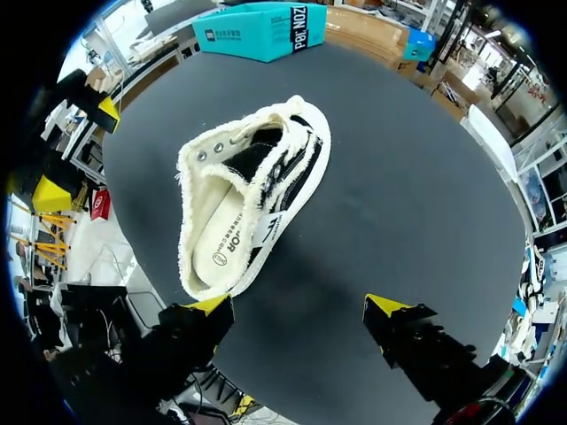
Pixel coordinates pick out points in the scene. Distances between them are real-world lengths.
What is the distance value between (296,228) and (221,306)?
0.444 feet

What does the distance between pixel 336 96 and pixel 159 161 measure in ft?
1.087

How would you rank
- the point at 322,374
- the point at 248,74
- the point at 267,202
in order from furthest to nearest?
the point at 248,74 > the point at 322,374 > the point at 267,202

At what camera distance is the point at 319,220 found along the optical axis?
218mm

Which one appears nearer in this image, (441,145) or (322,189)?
(322,189)

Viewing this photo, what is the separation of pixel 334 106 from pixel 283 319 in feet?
1.072

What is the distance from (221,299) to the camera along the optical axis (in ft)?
0.327

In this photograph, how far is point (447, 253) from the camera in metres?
0.208

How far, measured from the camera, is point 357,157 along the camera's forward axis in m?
0.240

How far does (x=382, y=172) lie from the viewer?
23.5 cm

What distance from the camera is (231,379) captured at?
0.557ft

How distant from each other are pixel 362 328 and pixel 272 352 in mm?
111

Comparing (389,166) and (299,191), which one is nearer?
(299,191)

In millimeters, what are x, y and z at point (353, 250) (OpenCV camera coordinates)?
(69, 29, 210)

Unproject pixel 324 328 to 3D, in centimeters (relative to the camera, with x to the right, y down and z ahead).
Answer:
(3.4, 11.9, 18.9)

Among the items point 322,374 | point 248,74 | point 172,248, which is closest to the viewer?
point 322,374

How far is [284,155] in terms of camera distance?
14.2cm

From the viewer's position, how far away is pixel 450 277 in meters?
0.199

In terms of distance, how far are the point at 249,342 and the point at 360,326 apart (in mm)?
132

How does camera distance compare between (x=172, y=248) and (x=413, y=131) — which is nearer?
(x=172, y=248)

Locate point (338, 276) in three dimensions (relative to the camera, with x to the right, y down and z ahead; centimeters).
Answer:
(5.0, 5.8, 20.3)

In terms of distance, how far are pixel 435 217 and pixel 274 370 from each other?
30.4 centimetres

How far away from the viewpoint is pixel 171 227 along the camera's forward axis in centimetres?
21.6
